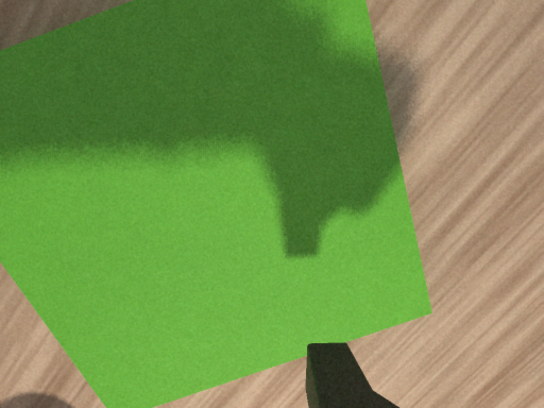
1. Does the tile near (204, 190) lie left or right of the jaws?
Going by the photo, right.
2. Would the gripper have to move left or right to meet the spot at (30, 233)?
Should be left.
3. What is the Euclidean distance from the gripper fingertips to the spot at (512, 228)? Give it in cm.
About 11.2 cm.
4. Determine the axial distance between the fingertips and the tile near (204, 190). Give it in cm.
Approximately 2.7 cm.
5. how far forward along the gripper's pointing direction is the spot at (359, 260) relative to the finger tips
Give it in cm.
Approx. 2.9 cm.
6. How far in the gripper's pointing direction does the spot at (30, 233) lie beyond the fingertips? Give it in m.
The spot at (30, 233) is 0.025 m ahead.
